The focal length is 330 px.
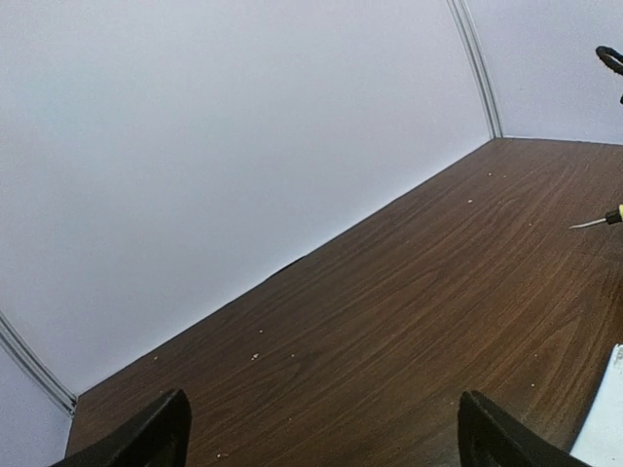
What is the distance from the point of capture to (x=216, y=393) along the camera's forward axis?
1.156ft

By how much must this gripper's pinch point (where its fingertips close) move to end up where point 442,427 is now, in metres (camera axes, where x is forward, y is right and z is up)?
(0.124, 0.095, -0.092)

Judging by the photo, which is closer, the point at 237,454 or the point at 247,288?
the point at 237,454

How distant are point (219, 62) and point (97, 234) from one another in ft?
1.149

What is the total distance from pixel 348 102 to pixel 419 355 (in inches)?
18.84

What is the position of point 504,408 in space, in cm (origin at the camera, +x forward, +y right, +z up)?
(20.6, 14.4, -12.9)

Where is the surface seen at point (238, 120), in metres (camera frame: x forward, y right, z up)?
(0.512, -0.137, 0.206)

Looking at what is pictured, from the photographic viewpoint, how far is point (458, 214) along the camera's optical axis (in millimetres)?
491

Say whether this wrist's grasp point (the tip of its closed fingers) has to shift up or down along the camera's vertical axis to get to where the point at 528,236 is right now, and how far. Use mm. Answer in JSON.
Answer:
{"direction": "up", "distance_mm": 61}

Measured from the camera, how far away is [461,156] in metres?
0.730

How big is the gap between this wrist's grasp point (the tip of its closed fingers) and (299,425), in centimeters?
21.7

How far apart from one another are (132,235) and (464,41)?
0.860m

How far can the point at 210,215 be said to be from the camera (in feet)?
1.727

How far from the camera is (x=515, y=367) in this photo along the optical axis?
9.11 inches

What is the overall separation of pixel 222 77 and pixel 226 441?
0.525 m

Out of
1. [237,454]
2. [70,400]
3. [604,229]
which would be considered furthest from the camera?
[70,400]

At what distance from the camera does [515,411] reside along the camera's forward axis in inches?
7.83

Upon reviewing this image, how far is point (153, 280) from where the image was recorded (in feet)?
1.658

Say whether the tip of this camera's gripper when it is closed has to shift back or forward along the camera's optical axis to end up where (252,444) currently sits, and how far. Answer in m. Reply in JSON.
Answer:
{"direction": "forward", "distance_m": 0.177}

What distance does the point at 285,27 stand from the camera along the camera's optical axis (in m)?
0.505

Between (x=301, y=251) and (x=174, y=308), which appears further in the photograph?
(x=301, y=251)

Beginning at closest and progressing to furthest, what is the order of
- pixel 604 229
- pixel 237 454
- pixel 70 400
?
pixel 237 454 → pixel 604 229 → pixel 70 400

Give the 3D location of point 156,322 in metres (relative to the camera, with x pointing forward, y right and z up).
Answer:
(0.519, -0.290, -0.140)

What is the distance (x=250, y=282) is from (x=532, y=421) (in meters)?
0.489

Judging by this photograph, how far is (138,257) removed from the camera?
48.8 centimetres

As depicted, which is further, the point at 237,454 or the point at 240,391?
the point at 240,391

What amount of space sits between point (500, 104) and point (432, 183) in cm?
34.4
